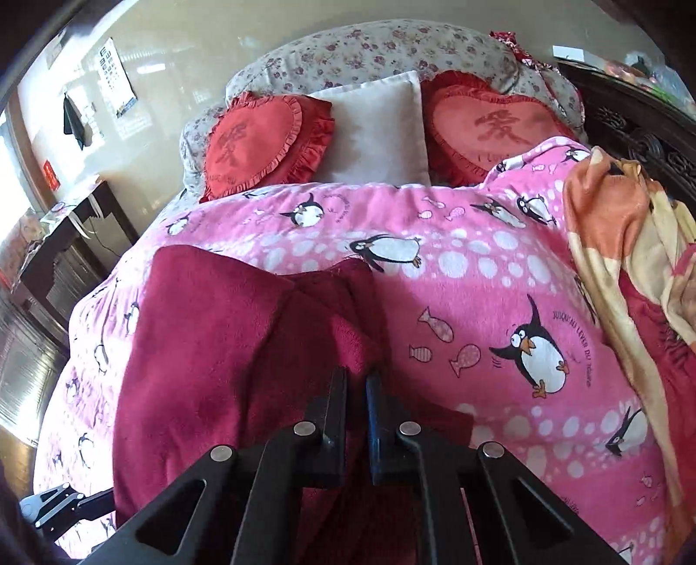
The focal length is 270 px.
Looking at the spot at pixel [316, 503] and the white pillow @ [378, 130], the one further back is the white pillow @ [378, 130].
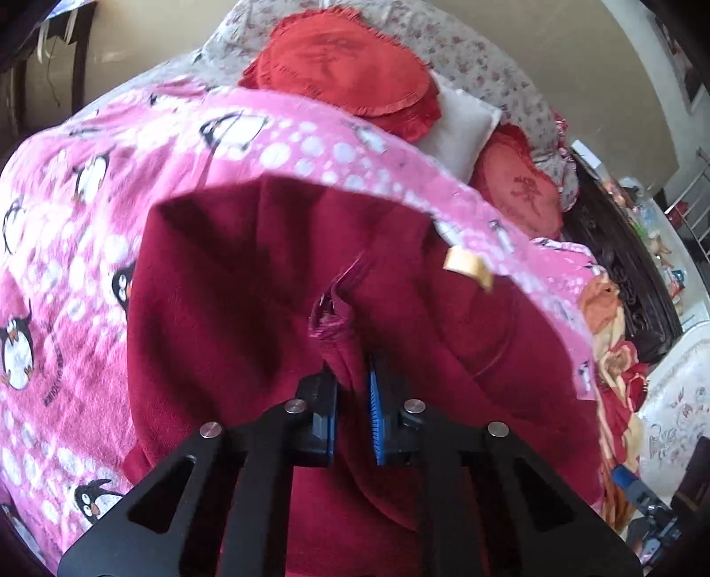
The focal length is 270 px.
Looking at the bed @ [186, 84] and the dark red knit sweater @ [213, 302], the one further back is the bed.
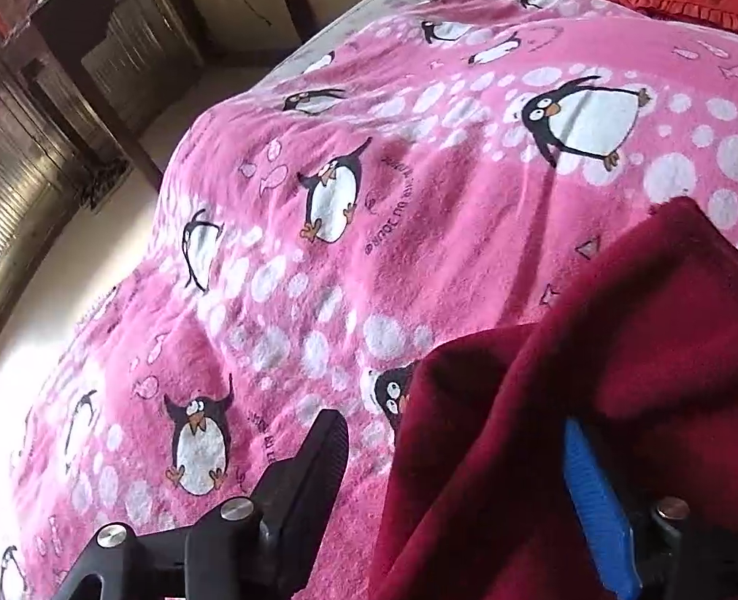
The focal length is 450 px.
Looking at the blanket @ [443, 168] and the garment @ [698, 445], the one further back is the blanket.
